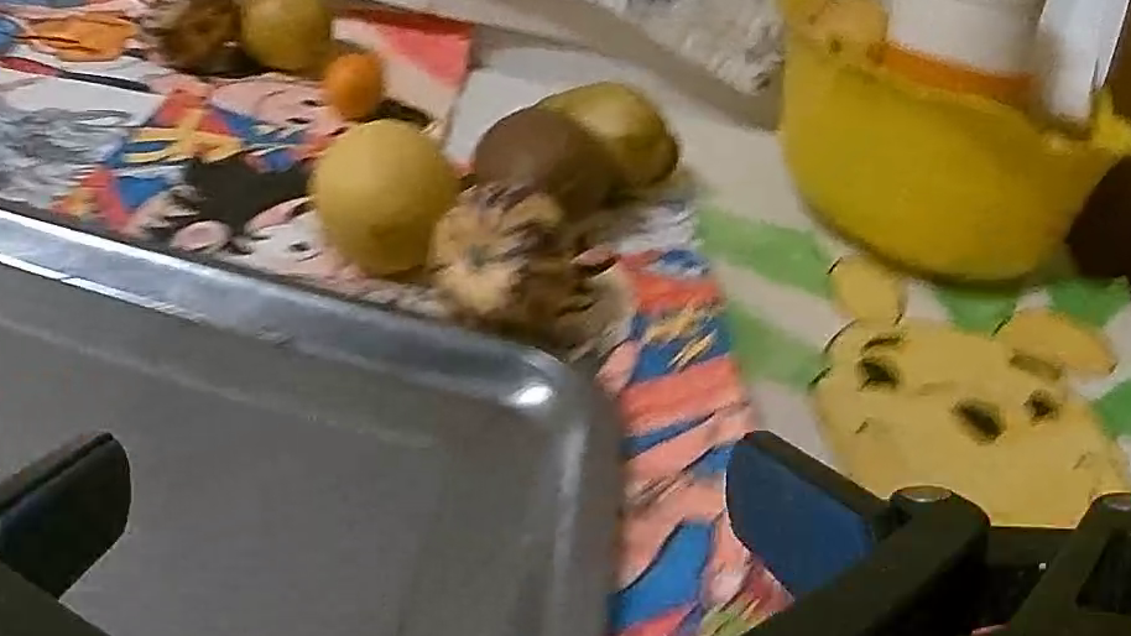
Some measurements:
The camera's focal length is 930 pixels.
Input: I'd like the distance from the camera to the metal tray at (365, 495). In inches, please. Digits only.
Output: 9.6
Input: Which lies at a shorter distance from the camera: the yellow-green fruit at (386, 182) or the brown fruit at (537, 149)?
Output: yellow-green fruit
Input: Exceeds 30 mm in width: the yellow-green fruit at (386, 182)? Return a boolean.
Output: true
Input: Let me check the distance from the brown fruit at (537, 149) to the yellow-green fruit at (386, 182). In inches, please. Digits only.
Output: 3.2
